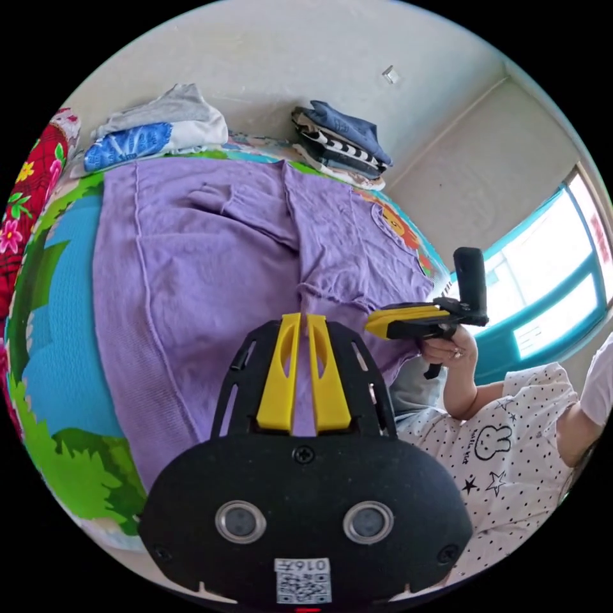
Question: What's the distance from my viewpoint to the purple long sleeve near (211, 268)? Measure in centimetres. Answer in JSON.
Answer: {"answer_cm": 21.3}

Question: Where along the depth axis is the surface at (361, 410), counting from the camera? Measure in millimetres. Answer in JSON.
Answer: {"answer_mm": 63}

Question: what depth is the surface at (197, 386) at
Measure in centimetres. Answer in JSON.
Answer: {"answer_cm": 14.8}

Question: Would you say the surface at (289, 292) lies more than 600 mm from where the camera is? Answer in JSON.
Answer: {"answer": false}

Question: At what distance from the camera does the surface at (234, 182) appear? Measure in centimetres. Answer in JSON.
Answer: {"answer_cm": 33.1}

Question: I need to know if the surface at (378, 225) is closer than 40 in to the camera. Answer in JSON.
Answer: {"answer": true}

